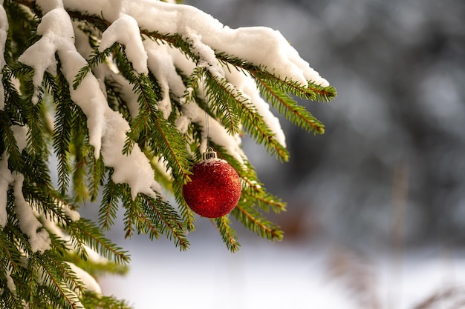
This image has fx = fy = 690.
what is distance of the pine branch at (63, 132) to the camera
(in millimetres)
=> 729 millimetres
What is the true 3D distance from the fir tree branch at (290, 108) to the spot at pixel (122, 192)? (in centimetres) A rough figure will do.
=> 20 centimetres
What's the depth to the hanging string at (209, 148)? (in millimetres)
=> 725 millimetres
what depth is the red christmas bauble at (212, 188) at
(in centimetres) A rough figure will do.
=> 68 centimetres
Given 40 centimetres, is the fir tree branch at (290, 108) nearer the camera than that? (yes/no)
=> No
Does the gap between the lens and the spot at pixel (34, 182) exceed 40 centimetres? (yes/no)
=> Yes
